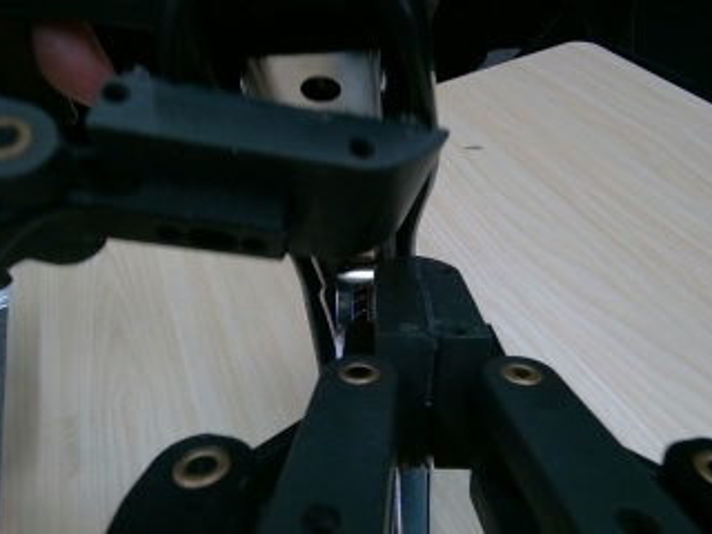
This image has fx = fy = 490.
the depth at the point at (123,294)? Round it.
Approximately 35 centimeters.
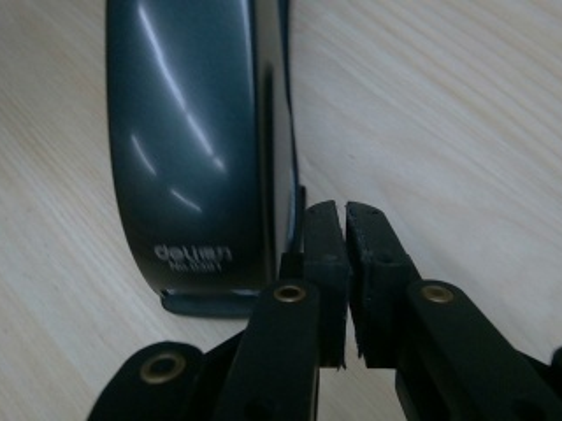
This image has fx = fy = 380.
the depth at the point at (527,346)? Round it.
Approximately 13 centimeters.
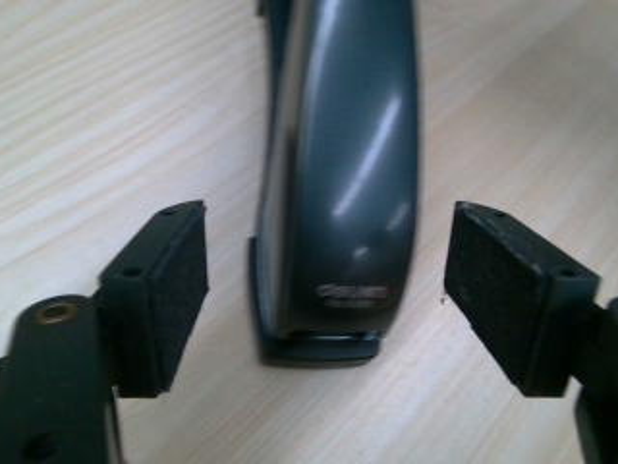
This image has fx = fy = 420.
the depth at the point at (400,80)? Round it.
Approximately 12 centimeters.
